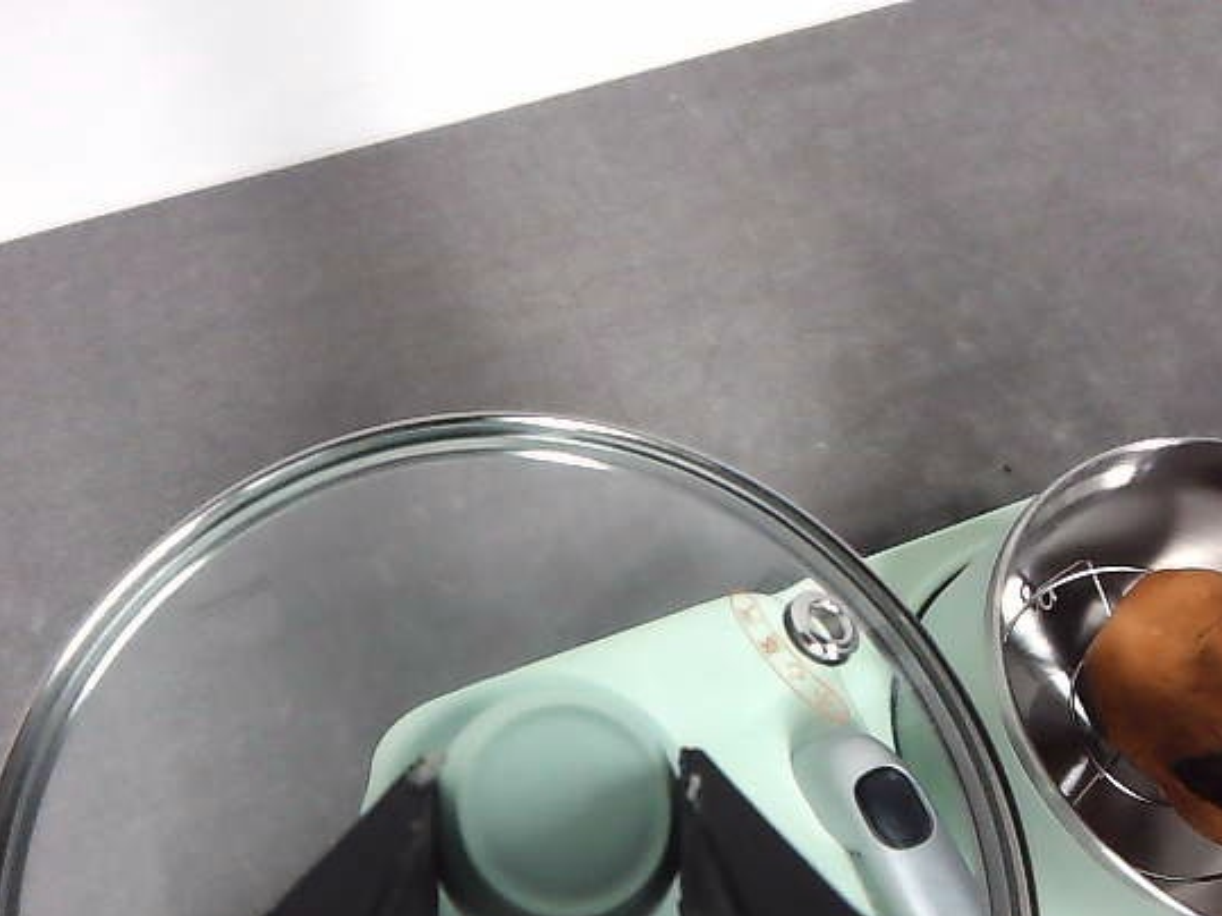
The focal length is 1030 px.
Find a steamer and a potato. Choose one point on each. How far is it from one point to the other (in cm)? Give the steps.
Steamer: at (1082, 565), depth ~ 37.4 cm
Potato: at (1184, 683), depth ~ 35.3 cm
Gap across the image ~ 4.6 cm
Depth gap = 37.4 - 35.3 = 2.1 cm
Straight-line distance = sqrt(gap across the image**2 + depth gap**2) = sqrt(4.6**2 + 2.1**2) = 5.1 cm
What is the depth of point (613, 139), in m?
0.554
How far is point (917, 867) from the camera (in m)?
0.290
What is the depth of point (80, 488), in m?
0.461
